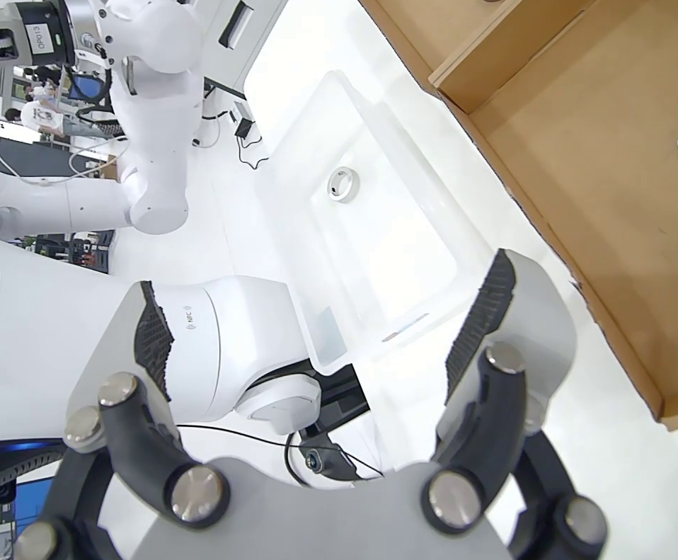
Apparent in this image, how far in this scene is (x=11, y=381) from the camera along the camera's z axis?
1.017ft

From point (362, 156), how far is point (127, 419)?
0.449 meters

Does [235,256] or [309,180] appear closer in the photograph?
[309,180]

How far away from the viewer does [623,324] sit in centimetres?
25.7

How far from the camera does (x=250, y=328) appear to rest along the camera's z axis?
1.657ft

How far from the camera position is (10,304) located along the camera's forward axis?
1.100ft

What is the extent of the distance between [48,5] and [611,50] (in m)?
0.506

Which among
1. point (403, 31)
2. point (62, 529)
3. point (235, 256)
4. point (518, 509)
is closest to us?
point (62, 529)

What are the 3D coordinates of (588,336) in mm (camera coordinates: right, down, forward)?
(204, 47, 277)

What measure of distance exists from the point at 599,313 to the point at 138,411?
285mm

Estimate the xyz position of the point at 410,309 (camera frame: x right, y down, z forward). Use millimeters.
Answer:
(79, 34, 398)

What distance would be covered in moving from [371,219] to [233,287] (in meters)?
0.247

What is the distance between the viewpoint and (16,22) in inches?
10.12

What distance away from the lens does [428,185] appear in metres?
0.391

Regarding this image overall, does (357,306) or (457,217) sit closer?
(457,217)

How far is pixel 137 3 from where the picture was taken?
31.7 cm

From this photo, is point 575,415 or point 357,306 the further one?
point 357,306

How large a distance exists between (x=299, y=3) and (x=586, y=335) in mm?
703

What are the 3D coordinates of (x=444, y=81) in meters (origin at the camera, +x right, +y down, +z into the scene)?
(0.097, -0.186, 0.307)

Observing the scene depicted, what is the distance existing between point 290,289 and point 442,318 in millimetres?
177

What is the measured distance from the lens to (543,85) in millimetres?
304

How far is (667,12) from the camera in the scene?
235 mm

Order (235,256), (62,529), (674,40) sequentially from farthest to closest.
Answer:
(235,256) > (674,40) > (62,529)
